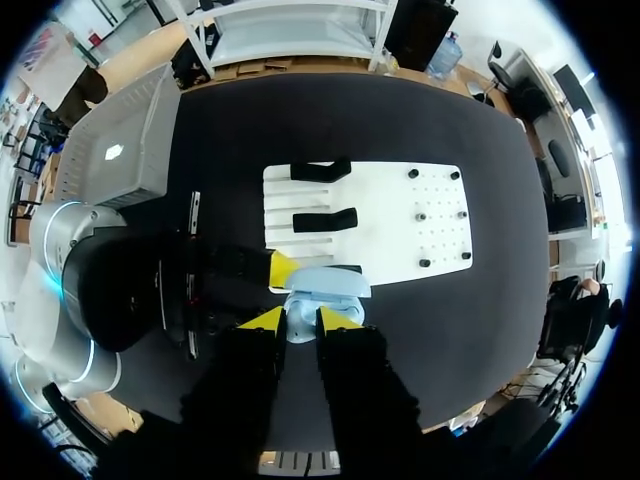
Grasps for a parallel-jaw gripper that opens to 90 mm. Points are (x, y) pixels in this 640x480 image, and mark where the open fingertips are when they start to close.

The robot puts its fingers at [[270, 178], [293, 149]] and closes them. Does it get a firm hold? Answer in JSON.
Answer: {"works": false, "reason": "misses"}

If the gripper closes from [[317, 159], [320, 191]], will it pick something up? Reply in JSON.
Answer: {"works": true}

